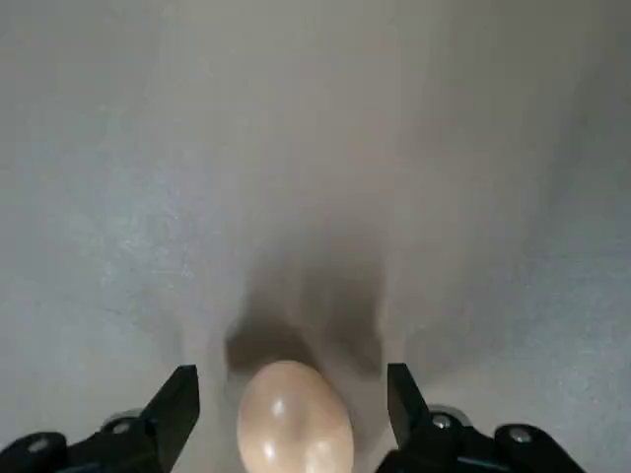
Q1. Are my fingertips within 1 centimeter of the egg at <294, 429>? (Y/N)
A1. N.

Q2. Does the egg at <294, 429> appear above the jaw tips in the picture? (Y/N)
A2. N.

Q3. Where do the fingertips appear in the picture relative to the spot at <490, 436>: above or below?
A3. Above.

